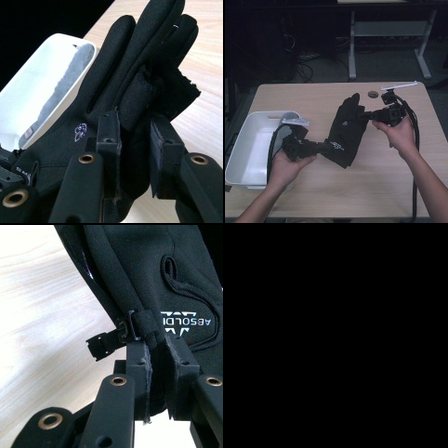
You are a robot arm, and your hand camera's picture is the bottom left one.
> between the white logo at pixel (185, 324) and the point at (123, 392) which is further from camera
the white logo at pixel (185, 324)
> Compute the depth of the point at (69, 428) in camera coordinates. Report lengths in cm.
6 cm
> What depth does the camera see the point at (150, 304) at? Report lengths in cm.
10 cm
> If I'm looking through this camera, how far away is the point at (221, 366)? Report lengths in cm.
13 cm
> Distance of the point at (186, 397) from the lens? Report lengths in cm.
7 cm
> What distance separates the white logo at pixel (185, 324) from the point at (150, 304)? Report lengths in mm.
28 mm
